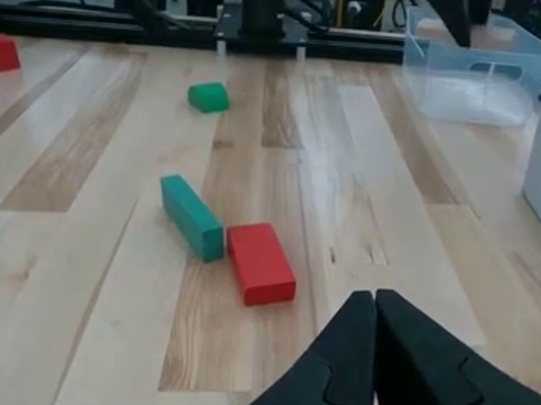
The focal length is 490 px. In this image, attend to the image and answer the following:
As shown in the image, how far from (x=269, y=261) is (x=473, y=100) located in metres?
0.348

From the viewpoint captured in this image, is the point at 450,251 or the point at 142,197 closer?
the point at 450,251

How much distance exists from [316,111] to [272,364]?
0.344 m

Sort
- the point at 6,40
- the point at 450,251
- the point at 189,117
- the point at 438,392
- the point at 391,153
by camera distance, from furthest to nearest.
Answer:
the point at 6,40 → the point at 189,117 → the point at 391,153 → the point at 450,251 → the point at 438,392

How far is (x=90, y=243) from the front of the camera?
1.074 feet

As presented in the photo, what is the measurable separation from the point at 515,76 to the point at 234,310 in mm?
409

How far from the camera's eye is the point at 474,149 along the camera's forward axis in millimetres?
477

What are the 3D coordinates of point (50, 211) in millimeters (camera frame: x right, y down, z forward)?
(-151, 7, 356)

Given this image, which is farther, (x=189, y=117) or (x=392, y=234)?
(x=189, y=117)

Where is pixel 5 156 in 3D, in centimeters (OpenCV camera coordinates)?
(-21.0, -3.6, 41.6)

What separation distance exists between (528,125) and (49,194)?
0.496 metres

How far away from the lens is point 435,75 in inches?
19.88

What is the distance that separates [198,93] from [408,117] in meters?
0.229

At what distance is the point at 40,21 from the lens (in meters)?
0.689

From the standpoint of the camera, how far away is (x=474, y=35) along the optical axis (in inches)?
22.17

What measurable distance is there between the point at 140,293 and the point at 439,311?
17.8 cm

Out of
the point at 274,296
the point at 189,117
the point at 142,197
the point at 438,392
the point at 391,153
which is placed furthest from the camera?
the point at 189,117

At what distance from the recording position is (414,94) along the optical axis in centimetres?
58.1

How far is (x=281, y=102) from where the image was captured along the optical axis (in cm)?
55.4

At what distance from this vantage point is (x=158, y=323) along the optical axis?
0.271 metres

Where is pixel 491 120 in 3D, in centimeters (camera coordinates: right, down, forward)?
(25.1, -9.3, 53.2)

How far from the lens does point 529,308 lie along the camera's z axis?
0.287m

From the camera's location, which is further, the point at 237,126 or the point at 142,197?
the point at 237,126
